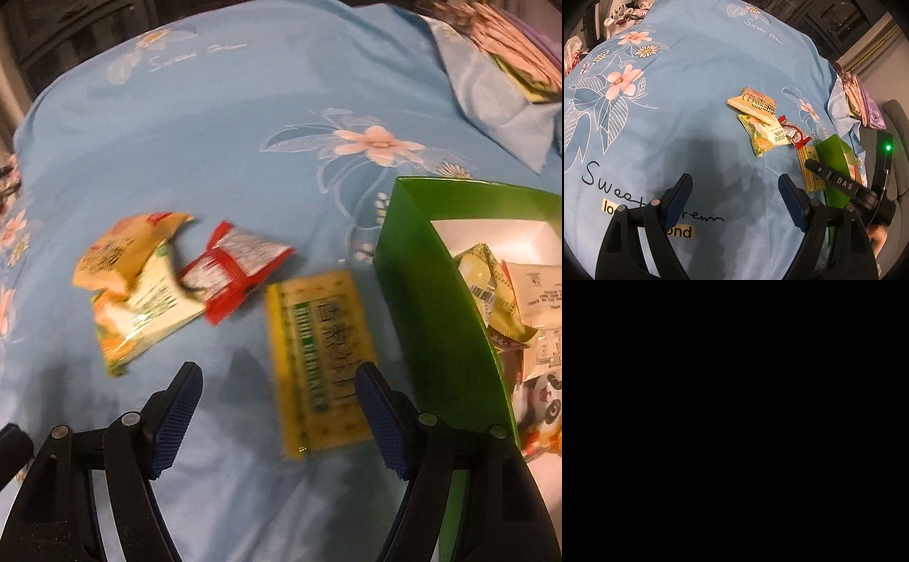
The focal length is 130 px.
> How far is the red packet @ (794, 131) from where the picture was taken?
Around 9.5 inches.
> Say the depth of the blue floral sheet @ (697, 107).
About 7.6 inches from the camera.
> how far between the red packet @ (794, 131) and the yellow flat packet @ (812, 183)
Roughly 4.4 inches.
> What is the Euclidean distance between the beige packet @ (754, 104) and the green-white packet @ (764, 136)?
About 2.1 inches, straight-line.
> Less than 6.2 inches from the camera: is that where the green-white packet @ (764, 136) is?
No
